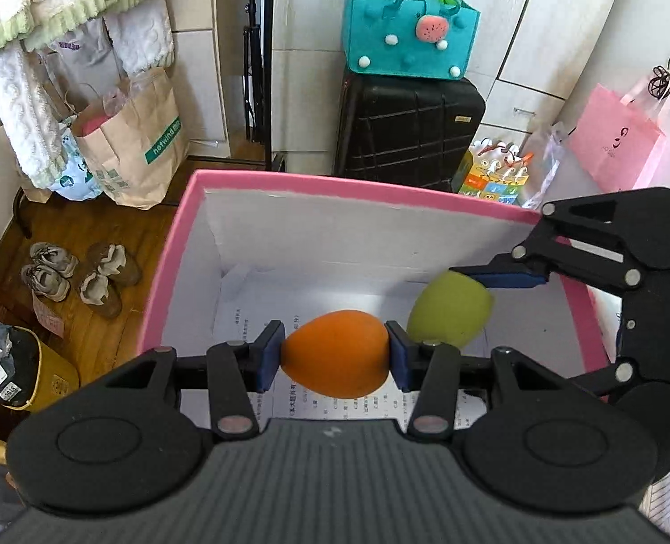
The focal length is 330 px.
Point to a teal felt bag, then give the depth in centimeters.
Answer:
(409, 29), 55.0 centimeters

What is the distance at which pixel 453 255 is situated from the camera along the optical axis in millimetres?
193

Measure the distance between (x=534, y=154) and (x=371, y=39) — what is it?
0.788 meters

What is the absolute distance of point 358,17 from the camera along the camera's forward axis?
1.706 ft

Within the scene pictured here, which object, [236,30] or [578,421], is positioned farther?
[236,30]

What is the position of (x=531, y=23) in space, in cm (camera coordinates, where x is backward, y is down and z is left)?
(-63.1, -70.7, -57.9)

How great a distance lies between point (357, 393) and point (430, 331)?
54mm

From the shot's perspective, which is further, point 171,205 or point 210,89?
point 171,205

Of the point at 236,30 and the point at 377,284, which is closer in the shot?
the point at 377,284

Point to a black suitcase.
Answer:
(409, 127)

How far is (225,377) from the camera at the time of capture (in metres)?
0.083

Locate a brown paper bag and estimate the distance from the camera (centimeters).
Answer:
(137,141), 69.2 centimeters

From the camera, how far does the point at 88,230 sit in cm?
92.9

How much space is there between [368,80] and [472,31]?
10.91 inches

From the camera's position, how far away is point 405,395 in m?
0.208

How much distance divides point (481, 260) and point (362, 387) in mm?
119

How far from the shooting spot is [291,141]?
39.89 inches

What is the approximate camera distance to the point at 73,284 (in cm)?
82.6

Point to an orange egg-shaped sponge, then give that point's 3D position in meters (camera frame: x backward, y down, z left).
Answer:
(336, 359), at (-0.127, 0.034, 0.000)

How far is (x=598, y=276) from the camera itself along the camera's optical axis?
105mm

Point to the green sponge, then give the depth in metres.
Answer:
(450,308), 0.159 metres

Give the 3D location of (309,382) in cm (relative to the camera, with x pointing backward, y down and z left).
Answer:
(-13.1, 4.5, 1.0)

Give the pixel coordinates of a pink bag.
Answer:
(619, 141)
